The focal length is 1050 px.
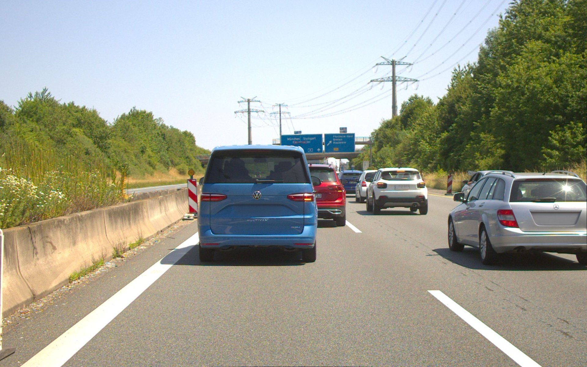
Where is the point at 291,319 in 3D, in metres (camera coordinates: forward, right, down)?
(10.44, 0.00, 1.38)

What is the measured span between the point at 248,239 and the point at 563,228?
4.66 m

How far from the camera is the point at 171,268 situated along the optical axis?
15708 mm

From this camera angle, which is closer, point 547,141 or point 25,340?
point 25,340

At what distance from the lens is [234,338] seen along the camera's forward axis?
368 inches

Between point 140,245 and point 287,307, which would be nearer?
point 287,307

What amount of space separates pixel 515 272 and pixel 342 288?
3.23 meters

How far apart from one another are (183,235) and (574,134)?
38.8 meters

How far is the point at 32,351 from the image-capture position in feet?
27.8

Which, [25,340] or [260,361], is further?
[25,340]

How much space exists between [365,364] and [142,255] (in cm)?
1031

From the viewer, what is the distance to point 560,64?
202ft

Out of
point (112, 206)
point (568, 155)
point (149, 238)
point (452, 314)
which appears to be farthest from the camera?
point (568, 155)

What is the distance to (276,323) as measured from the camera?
10.3 metres

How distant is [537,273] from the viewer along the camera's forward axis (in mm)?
15110

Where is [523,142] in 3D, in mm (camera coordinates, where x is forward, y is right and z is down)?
(67495, 14978, -2389)

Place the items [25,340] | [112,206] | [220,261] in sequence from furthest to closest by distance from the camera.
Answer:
[112,206], [220,261], [25,340]

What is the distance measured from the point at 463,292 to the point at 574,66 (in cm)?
5126

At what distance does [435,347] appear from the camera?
883 centimetres

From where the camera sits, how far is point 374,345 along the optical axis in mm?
9014

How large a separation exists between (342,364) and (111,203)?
36.9 feet

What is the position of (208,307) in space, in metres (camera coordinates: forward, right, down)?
(11.42, -0.90, 1.38)

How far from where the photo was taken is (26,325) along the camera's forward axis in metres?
10.1
